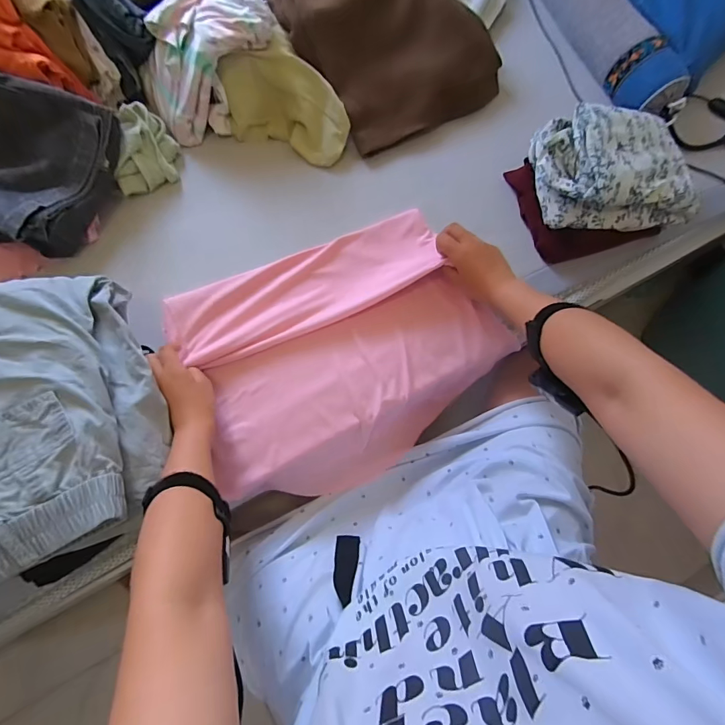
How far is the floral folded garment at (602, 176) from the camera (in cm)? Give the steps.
Edge pixels: (531, 167), (688, 168)
Physical size ≈ 22.0 cm
Size in pixels = √((688 - 531)² + (168 - 167)²) = 157 px
Focal length ≈ 410 px
Distance = focal length × physical size / size in pixels = 410 × 22.0 / 157 = 57.5 cm
